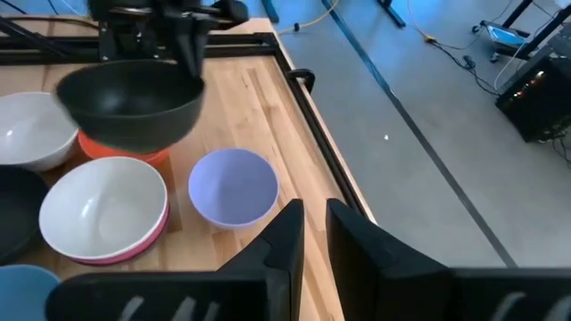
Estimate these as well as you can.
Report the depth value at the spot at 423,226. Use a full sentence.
The camera sees the spot at 423,226 at a depth of 1753 mm.
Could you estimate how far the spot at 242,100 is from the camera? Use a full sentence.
Measured from the camera, the spot at 242,100 is 713 mm away.
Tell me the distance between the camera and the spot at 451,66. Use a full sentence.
The z-distance from the camera to the spot at 451,66 is 2970 mm.
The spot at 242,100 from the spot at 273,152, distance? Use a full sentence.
The spot at 273,152 lies at a distance from the spot at 242,100 of about 168 mm.
